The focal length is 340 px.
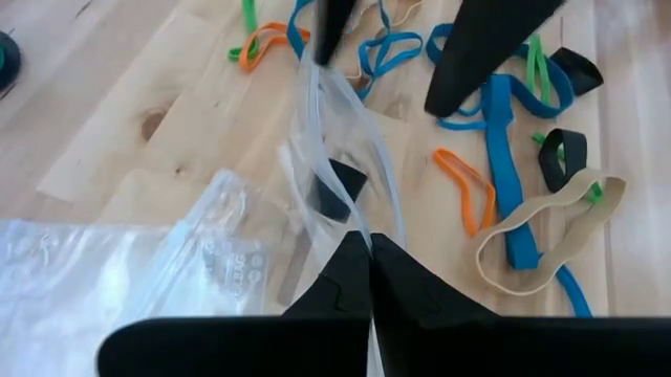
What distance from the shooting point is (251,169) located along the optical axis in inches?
9.48

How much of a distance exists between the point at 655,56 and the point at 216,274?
0.51 m

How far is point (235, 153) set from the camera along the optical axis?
24.3cm

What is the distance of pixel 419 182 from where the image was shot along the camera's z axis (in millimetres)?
262

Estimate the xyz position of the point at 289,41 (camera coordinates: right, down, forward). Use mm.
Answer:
(-41, -127, 287)

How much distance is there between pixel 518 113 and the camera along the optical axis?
12.18 inches

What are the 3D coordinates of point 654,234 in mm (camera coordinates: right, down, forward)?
(264, 35, 280)

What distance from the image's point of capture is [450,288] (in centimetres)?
7.0

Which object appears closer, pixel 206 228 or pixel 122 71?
pixel 206 228

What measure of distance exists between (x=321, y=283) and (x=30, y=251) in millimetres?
214

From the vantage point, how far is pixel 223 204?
226mm

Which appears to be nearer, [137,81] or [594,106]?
[137,81]

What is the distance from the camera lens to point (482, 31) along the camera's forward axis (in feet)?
0.29

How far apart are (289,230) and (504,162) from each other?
0.597 feet

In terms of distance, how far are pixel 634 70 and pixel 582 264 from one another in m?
0.25

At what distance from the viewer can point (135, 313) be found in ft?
0.62

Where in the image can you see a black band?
(351, 181)

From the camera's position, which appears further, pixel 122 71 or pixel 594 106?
pixel 594 106
